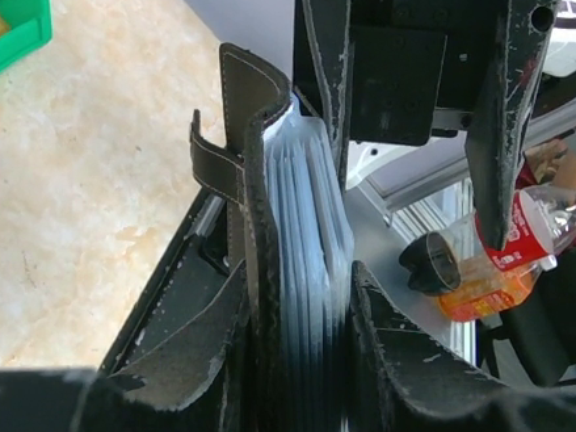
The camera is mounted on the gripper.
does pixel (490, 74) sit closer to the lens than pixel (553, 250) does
yep
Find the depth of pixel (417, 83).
22.8 cm
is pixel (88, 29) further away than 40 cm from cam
yep
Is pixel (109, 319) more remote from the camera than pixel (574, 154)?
nope
